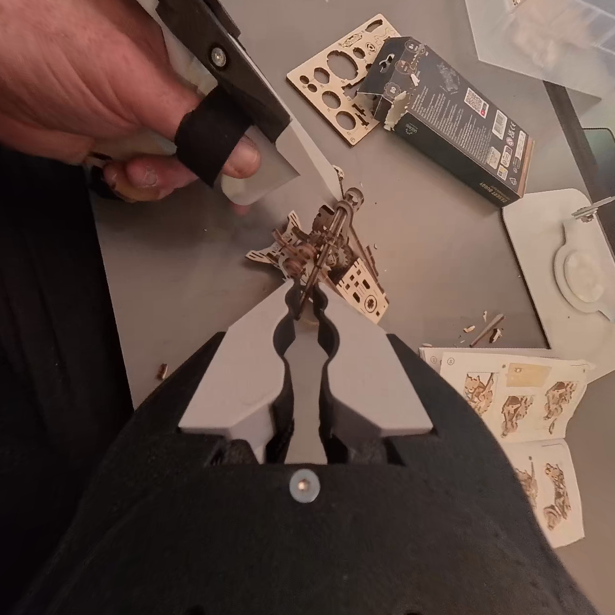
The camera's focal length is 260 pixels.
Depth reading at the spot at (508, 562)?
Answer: Roughly 41 mm
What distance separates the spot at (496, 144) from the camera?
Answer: Roughly 277 mm
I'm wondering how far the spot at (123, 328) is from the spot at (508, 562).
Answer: Roughly 207 mm
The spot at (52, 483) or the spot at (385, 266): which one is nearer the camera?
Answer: The spot at (52, 483)
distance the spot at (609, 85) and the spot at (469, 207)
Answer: Roughly 371 mm
